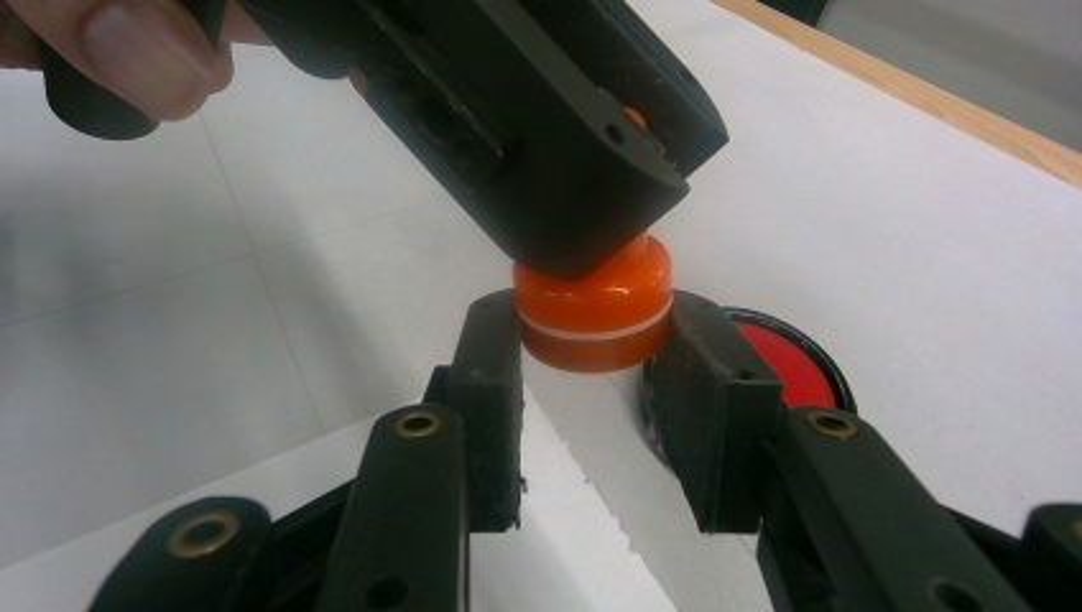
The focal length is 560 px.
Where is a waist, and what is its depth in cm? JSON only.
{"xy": [593, 307], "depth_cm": 7.2}
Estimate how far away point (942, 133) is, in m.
0.324
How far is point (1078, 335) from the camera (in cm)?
22.0
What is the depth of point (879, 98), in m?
0.349
